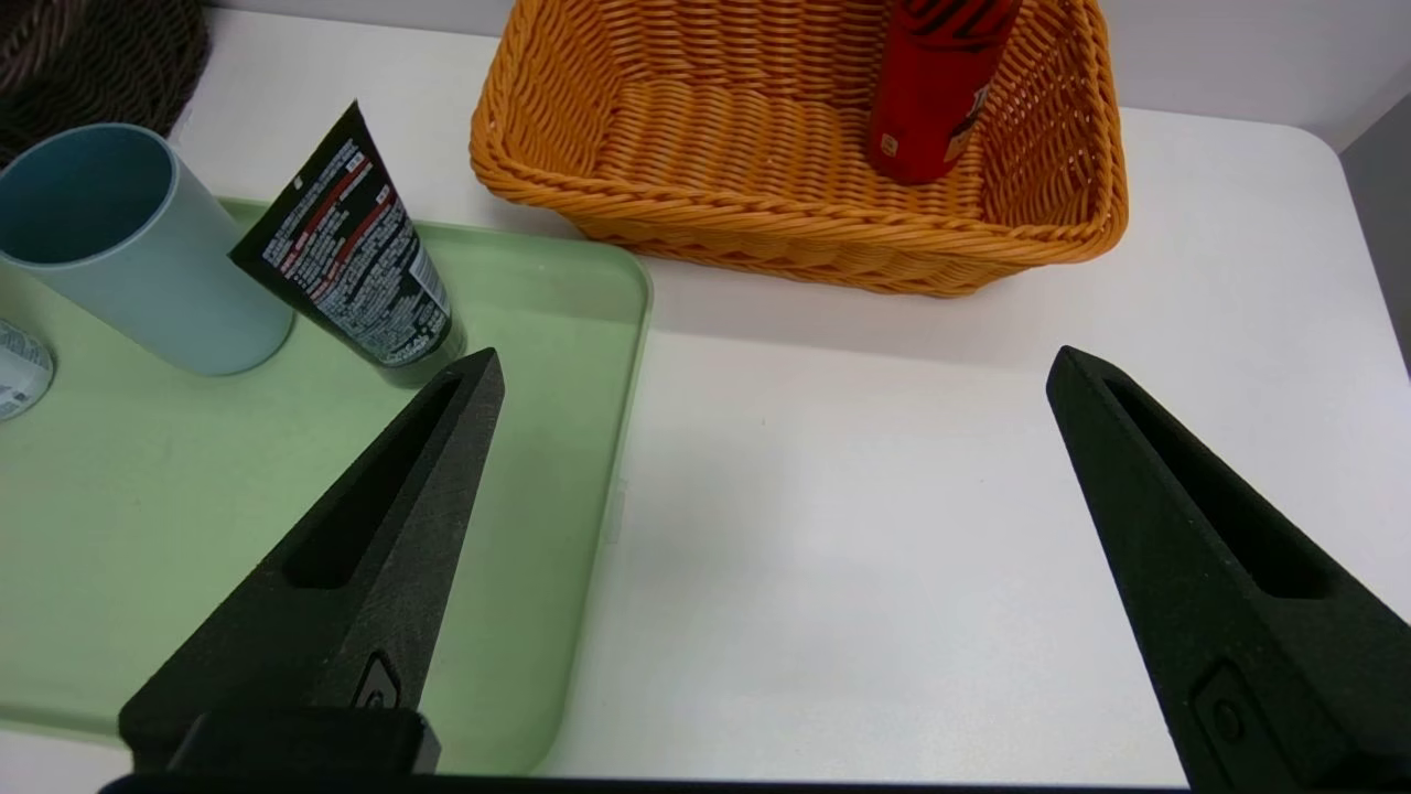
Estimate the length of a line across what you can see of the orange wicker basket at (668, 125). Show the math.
Physical span ≈ 29.3 cm
Edge pixels: (471, 147), (1120, 147)
Span in the image = 1120 - 471 = 649 px
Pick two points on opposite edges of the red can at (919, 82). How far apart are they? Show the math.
Physical span ≈ 5.3 cm
Edge pixels: (880, 74), (985, 96)
Span in the image = √((985 - 880)² + (96 - 74)²) = 107 px
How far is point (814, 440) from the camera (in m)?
0.357
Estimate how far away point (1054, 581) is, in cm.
32.9
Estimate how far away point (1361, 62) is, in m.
0.413
